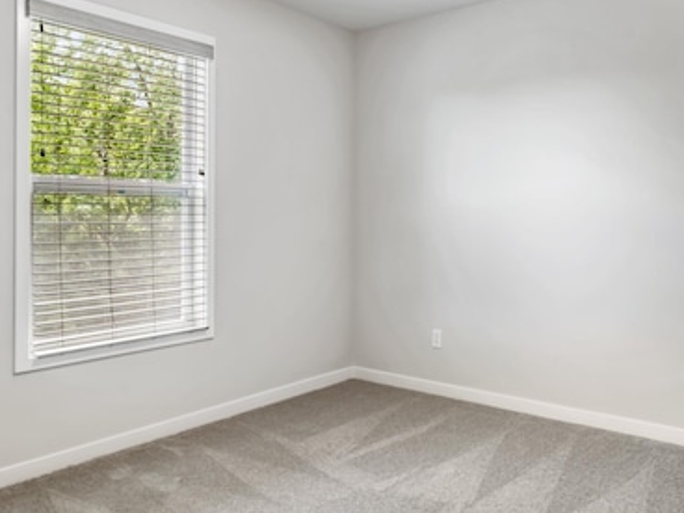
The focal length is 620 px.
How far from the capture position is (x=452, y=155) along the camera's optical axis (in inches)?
155

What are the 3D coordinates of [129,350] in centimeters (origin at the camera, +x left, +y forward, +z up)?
(105, 330, -46)

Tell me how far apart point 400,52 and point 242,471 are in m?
2.78

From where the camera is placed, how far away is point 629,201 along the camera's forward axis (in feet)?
10.4

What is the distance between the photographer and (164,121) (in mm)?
3389

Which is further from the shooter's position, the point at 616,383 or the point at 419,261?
the point at 419,261

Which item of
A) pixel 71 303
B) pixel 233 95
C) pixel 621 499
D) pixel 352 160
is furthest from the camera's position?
pixel 352 160

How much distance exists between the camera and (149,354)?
3.40 metres

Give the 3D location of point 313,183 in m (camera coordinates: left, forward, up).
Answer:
(0.18, 4.20, 0.50)

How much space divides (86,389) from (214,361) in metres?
0.72

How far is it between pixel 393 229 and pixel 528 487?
2.06 m

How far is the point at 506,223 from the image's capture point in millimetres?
3694

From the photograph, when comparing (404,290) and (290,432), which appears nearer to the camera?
(290,432)

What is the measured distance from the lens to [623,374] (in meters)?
3.27

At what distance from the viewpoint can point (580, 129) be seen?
131 inches

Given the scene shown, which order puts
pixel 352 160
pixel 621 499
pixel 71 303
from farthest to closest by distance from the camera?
pixel 352 160 > pixel 71 303 > pixel 621 499

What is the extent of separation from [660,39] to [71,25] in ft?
9.46

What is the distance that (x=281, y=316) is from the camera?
405cm

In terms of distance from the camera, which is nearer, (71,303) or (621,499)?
(621,499)

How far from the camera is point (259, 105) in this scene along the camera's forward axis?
381 cm

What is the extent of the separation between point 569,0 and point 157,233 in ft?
8.57

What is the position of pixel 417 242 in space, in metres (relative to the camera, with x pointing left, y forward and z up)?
(-0.52, 4.18, 0.10)

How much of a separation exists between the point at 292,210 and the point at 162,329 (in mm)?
1101
